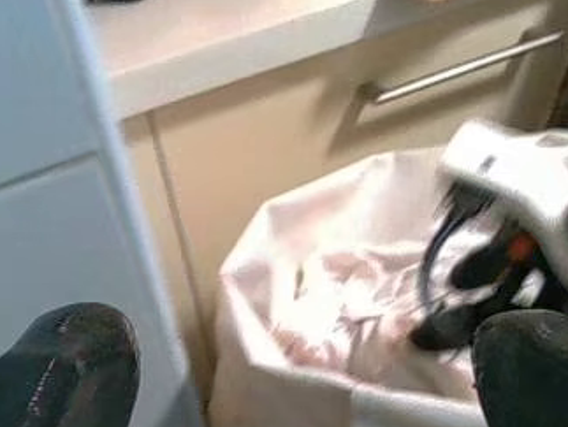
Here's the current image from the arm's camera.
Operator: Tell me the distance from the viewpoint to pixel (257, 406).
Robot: I'd say 384 millimetres.
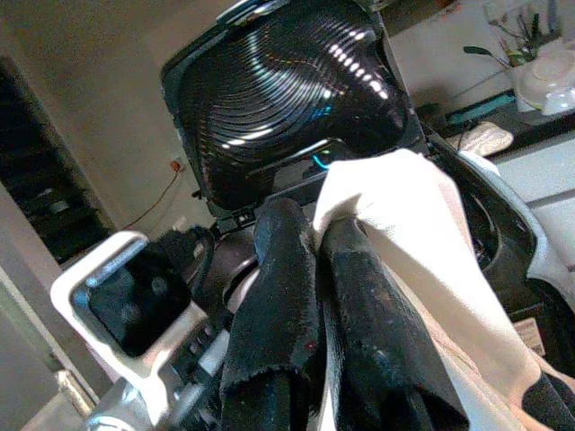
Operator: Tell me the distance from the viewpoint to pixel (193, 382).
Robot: I'd say 170 millimetres.
